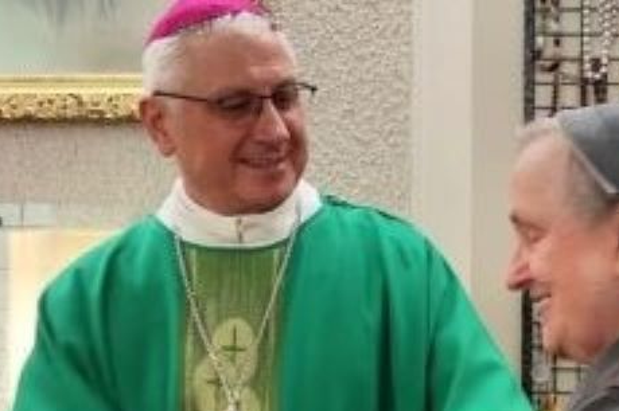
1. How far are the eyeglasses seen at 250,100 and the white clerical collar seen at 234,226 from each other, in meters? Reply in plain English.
Roughly 0.17 m.
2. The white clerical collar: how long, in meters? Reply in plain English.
I'd guess 0.19 m.
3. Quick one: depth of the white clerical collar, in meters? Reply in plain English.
2.67 m from the camera.
